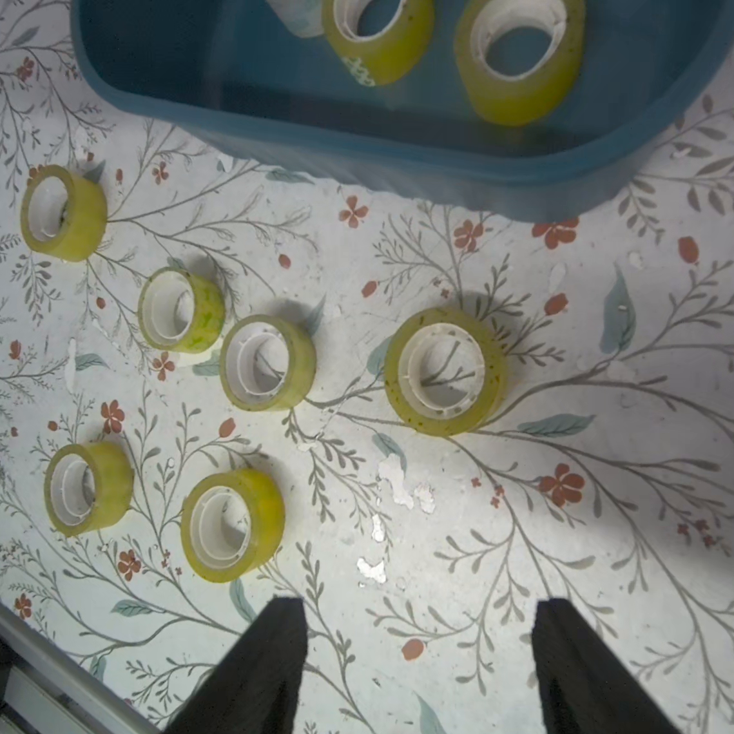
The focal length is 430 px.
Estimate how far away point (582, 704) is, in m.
0.070
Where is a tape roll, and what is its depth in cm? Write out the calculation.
Pixel: (64, 200)
Opposite edges: (22, 201), (105, 226)
Size in the image = √((105 - 22)² + (226 - 201)²) = 87 px
True size ≈ 5.3 cm
Distance from the camera = focal length × true size / size in the image = 430 × 5.3 / 87 = 26.2 cm
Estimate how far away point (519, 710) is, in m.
0.171
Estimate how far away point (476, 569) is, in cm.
17.9
